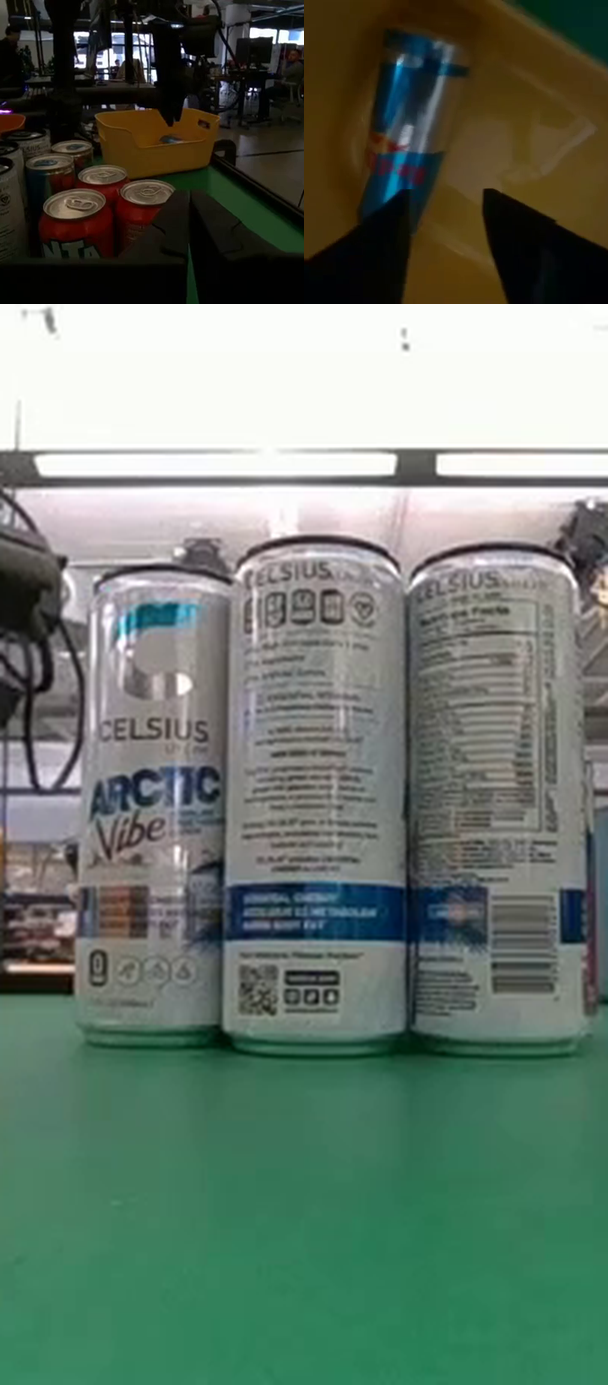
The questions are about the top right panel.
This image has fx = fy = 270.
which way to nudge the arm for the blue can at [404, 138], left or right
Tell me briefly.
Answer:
My answer: left.
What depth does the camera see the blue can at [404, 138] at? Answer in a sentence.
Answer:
It's about 16.6 cm away.
